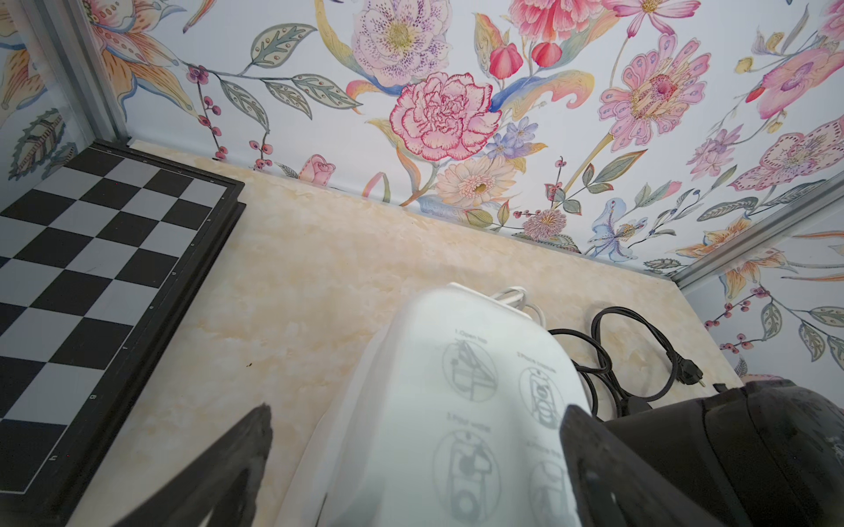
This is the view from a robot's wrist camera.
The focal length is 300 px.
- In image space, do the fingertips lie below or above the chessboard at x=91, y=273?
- Below.
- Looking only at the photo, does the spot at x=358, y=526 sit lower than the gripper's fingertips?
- Yes.
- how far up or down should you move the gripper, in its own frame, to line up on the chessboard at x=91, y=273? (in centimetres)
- Down: 4.1 centimetres.
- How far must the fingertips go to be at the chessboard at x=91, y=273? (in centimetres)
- About 33.0 centimetres.
